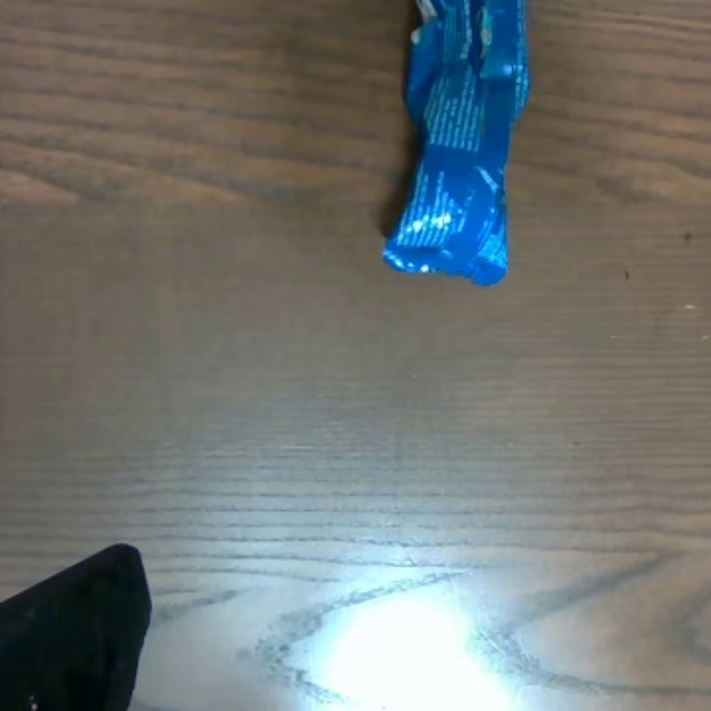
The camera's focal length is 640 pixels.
**Question:** how far left or right do the fingers have to go to be in line with the blue packet located at [469, 58]
Answer in m.
**Answer:** right by 0.008 m

**Question:** Based on the wrist camera, what up or down move of the end effector aligns it with the blue packet located at [469, 58] (m)?
**Answer:** up by 0.066 m

**Question:** Question for the scene: gripper goes 0.11 m ahead in its facing direction — is the blue packet located at [469, 58] still beyond it? Answer yes or no.
**Answer:** yes

